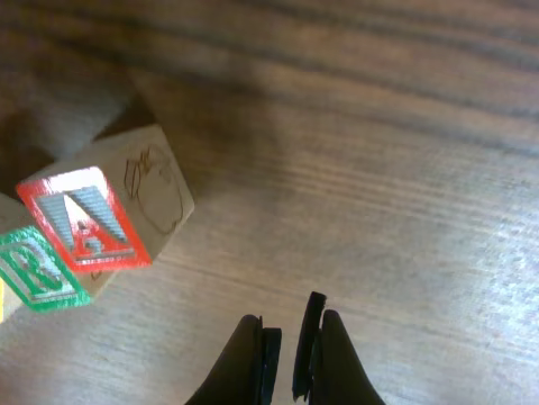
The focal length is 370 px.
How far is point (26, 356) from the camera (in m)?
0.20
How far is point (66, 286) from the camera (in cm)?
11.1
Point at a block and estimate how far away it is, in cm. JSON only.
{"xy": [108, 201], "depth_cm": 9.2}
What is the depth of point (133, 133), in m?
0.11
